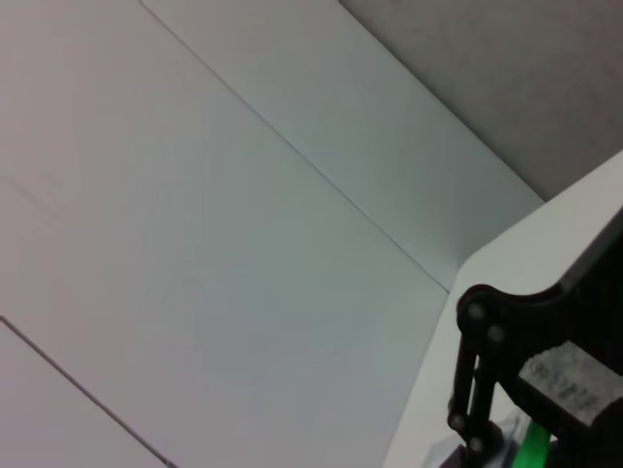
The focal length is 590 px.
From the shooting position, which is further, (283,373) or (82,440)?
(283,373)

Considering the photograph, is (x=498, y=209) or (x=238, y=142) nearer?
(x=238, y=142)

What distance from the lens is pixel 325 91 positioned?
0.774 m

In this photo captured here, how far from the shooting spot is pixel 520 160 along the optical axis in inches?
34.52

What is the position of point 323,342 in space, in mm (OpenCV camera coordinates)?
(18, 102, 572)

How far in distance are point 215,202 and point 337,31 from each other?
0.398m

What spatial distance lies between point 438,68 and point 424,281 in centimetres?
32.4

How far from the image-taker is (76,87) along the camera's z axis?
562 millimetres

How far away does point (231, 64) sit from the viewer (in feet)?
2.307

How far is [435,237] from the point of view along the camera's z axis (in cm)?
75.0

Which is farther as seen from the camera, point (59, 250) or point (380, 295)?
point (380, 295)

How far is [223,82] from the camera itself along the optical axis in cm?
68.0

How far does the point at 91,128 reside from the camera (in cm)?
54.7

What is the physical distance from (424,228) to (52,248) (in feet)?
1.472

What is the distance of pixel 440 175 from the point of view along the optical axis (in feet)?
2.678

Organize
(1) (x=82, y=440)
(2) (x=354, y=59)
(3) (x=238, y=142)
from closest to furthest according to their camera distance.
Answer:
(1) (x=82, y=440)
(3) (x=238, y=142)
(2) (x=354, y=59)

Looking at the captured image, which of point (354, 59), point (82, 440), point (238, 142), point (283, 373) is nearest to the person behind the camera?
point (82, 440)

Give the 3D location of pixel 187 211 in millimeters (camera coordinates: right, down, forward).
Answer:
(-111, -24, 558)

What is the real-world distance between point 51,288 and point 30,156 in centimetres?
12.1

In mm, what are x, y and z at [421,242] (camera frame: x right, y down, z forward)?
(144, 7, 732)

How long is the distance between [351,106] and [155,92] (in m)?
0.278

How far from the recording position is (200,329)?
19.71 inches

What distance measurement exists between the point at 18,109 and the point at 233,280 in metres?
0.234
